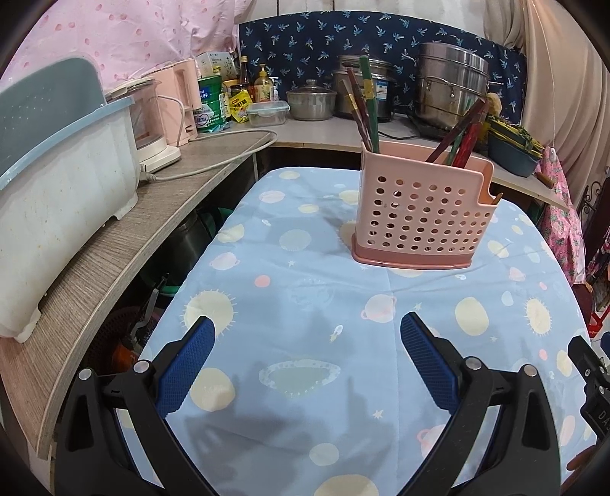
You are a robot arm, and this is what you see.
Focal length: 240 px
What's the depth to the spot at pixel (302, 445)? Report lengths in inches. About 5.7 in.
how far away is the counter @ (323, 133) from the spot at pixel (401, 76)
Report lengths in inches. About 24.9 in.
Along the viewing direction, how far away is the counter @ (323, 133)? Report lengths in inches. About 25.0 in.
From the camera's point of view, is the spot at pixel (485, 380) more than 0.97 in away? (yes/no) Yes.
How far is the spot at pixel (249, 144) from where the picture was taken? Report lengths in inches. About 19.3 in.
